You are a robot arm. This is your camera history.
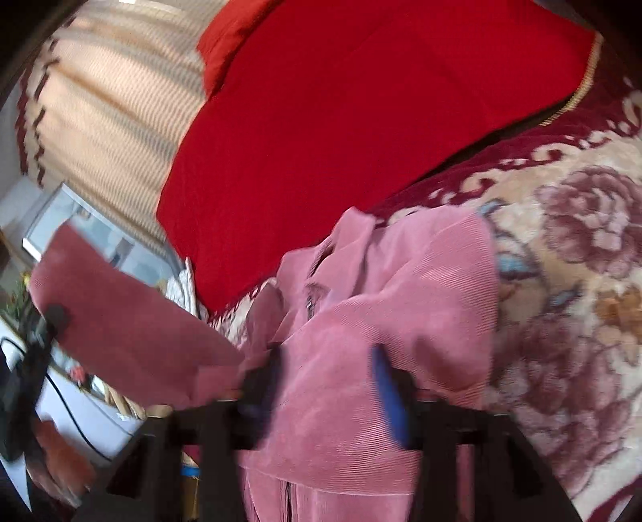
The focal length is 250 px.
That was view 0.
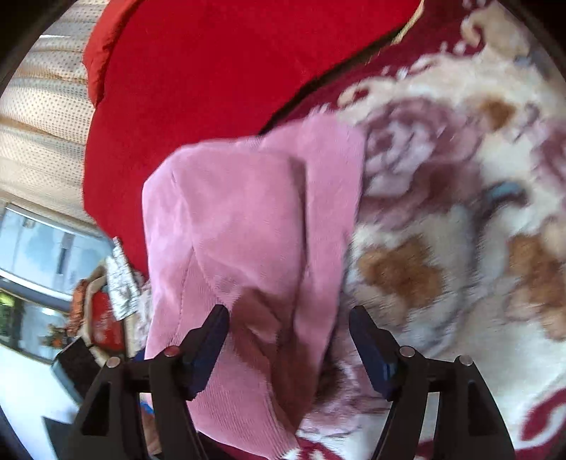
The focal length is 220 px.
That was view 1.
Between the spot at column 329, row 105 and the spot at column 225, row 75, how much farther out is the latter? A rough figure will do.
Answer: The range offset of the spot at column 225, row 75 beyond the spot at column 329, row 105 is 61 mm.
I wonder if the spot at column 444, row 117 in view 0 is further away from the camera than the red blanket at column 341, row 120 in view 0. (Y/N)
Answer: N.
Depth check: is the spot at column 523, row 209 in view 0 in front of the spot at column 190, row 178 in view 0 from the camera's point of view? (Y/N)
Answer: Y.
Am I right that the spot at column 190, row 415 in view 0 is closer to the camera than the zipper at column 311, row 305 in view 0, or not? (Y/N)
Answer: Y.
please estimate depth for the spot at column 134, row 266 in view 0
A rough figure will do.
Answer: The spot at column 134, row 266 in view 0 appears at a camera distance of 1107 mm.
